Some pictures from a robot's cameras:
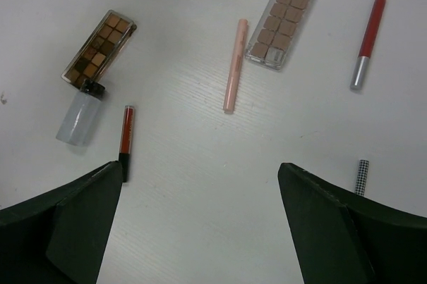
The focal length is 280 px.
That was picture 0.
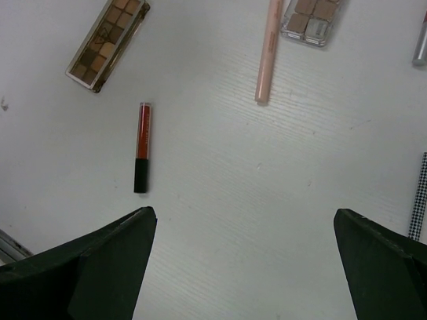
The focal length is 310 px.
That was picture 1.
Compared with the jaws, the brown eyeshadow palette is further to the left in the image.
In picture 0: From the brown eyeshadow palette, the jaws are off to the right as seen in the photo.
